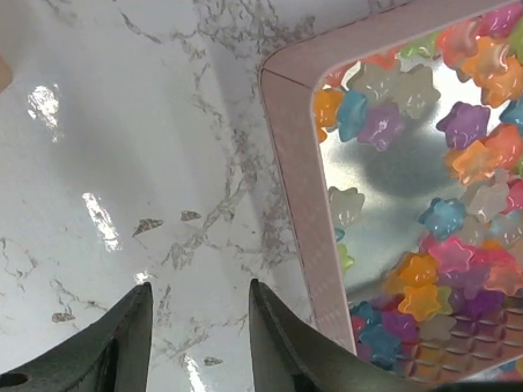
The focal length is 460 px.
Q: Looking at the image, how far left or right of the fingertips is the peach plastic organizer at pixel x=402, y=182? Reply in plain English.
A: Close to 98 millimetres right.
